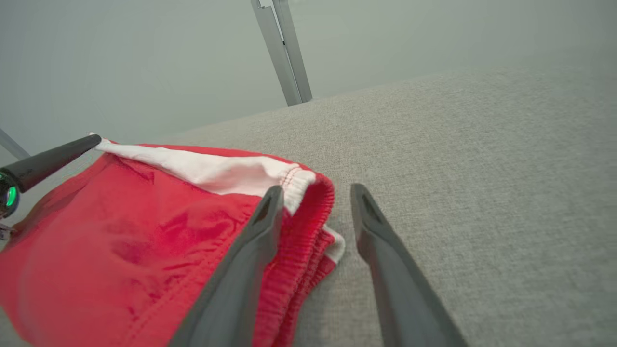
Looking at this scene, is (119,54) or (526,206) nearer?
(526,206)

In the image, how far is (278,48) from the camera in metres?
0.549

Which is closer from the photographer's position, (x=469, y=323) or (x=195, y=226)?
(x=469, y=323)

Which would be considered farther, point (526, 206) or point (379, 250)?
point (526, 206)

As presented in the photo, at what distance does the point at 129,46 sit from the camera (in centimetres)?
55.5

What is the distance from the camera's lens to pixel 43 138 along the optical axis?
29.40 inches

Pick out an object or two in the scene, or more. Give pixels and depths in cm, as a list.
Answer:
- garment (145,231): 16.5 cm

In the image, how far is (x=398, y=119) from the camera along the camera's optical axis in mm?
214

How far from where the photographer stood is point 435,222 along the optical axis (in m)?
0.126

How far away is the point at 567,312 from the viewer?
84 mm

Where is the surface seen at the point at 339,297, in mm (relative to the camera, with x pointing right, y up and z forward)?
(15, -58, 111)

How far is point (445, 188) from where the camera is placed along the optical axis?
141 millimetres

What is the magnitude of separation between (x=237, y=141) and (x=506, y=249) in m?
0.242

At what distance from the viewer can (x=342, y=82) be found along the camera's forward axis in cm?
59.7

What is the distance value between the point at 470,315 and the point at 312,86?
1.936ft

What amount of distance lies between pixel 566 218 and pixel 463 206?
0.147 ft

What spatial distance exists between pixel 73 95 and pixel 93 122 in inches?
3.36

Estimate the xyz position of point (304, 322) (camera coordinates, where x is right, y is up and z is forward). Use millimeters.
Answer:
(-2, -68, 107)
